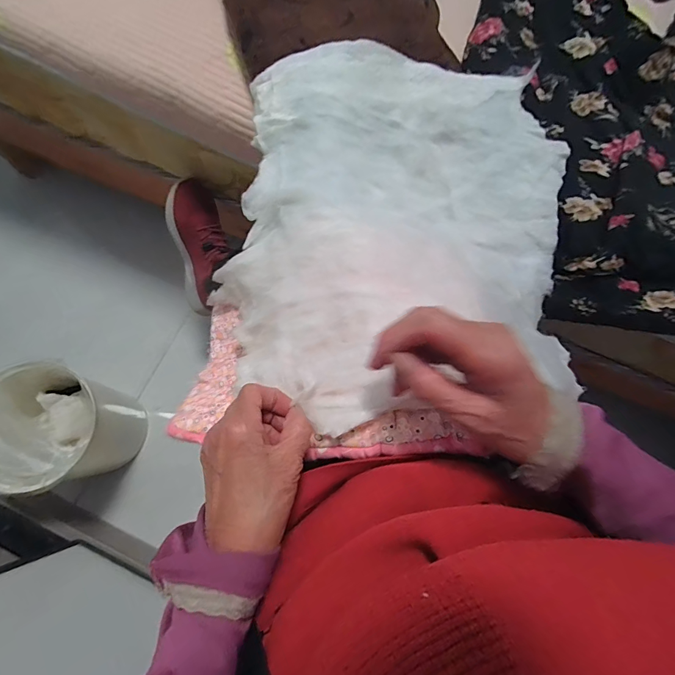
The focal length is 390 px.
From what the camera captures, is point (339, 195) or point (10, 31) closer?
point (339, 195)

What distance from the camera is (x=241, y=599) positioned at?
214 millimetres

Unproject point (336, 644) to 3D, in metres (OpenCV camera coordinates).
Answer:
(0.000, 0.126, 0.160)

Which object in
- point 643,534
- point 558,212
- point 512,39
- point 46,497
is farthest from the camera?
point 46,497

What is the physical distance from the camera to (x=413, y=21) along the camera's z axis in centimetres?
44.6

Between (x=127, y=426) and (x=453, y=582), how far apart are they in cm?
80.7

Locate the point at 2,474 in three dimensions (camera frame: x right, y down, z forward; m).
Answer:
(-0.547, 0.224, 0.641)

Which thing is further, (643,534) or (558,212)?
(558,212)

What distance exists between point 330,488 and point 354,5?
516mm

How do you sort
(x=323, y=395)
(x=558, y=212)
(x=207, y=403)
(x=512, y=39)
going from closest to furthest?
1. (x=323, y=395)
2. (x=207, y=403)
3. (x=558, y=212)
4. (x=512, y=39)

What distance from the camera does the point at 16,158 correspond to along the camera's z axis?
0.996 metres

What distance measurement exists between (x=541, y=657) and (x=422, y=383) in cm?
12.6

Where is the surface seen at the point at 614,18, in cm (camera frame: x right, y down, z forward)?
(34.6, -39.9, 49.1)

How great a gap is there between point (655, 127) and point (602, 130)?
6.5cm

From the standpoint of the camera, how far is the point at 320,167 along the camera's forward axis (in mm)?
382

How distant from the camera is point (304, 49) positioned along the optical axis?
1.400 feet

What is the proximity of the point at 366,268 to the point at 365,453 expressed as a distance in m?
0.154

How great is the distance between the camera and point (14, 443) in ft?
2.215

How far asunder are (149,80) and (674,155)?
662mm

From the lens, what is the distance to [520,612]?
144 mm

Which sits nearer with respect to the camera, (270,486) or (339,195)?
(270,486)

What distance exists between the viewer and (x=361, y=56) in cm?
41.8

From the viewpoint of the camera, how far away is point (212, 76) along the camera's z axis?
500 millimetres
